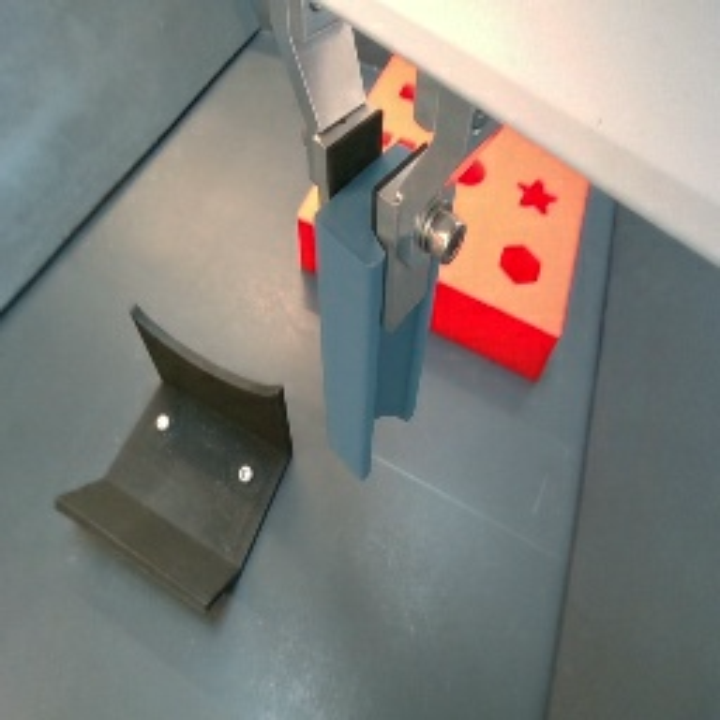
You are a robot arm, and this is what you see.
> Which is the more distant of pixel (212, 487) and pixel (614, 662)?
pixel (212, 487)
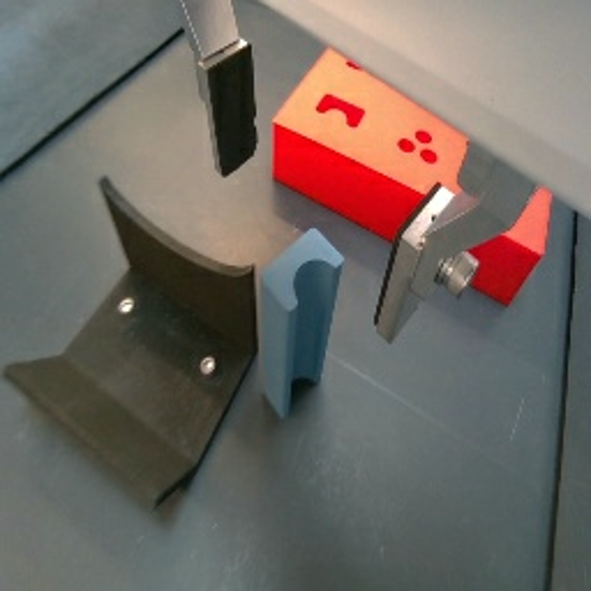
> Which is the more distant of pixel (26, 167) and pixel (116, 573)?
pixel (26, 167)
